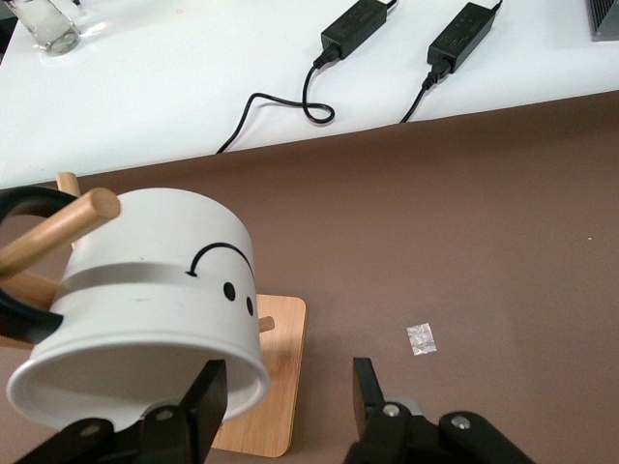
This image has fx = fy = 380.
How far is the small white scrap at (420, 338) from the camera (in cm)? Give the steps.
Physical size ≈ 2.8 cm
Edges: (417, 326), (425, 353)
Size in the image = √((425 − 417)² + (353 − 326)²) = 28 px
Depth = focal length × physical size / size in the image = 380 × 2.8 / 28 = 38.0 cm
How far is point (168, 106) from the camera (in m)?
0.602
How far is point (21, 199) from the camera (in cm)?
14.1
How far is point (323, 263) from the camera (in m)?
0.444
